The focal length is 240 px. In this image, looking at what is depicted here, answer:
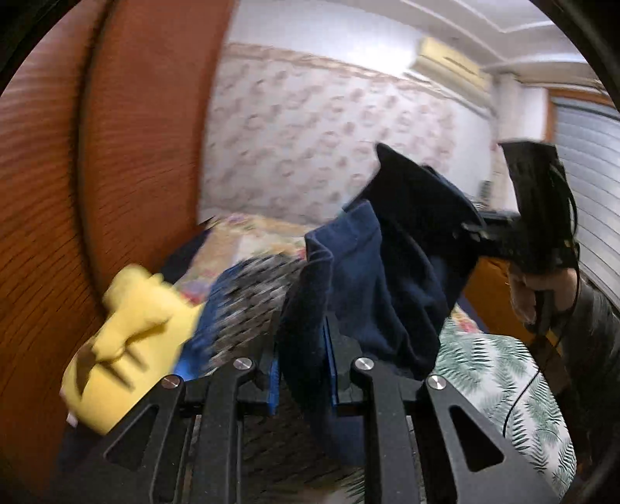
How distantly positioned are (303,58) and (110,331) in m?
2.151

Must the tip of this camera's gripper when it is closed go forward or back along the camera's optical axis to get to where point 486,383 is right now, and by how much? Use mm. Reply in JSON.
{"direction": "forward", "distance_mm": 169}

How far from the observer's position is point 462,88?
1.406 m

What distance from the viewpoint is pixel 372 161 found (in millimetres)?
1896

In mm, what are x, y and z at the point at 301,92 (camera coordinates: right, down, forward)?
(-26, -1374, 1606)

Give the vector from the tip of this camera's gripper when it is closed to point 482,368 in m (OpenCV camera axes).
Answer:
(0.340, 0.172, 0.198)

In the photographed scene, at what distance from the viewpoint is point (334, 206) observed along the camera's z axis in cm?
207.7

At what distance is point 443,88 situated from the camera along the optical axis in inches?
59.26

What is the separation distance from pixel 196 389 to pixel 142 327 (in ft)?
1.320

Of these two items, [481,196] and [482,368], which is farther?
[481,196]

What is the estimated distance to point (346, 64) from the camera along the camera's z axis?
1.477 metres

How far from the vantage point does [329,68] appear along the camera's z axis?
1.496 metres

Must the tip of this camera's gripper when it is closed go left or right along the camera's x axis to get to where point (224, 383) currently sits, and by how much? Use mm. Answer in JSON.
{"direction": "left", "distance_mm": 24}

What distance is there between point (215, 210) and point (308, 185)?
0.870 meters

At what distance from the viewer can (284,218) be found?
2114 millimetres

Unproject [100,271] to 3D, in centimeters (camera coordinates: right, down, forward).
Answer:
(-53.1, 2.8, 45.5)

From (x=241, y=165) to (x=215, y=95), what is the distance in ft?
2.273

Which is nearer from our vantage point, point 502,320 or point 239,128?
point 502,320

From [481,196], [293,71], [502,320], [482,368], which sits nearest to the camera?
[482,368]

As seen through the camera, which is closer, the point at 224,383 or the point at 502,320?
the point at 224,383

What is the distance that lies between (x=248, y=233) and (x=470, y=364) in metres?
1.110

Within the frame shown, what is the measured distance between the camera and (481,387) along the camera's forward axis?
0.958ft

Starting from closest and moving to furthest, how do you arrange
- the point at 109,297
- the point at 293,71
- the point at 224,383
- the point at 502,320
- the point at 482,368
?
the point at 224,383 → the point at 482,368 → the point at 109,297 → the point at 502,320 → the point at 293,71

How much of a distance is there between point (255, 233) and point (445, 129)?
1.964m

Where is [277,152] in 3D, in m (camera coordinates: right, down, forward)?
(-0.227, -0.896, 1.849)

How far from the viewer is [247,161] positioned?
1869mm

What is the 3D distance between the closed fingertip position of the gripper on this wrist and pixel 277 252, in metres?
1.024
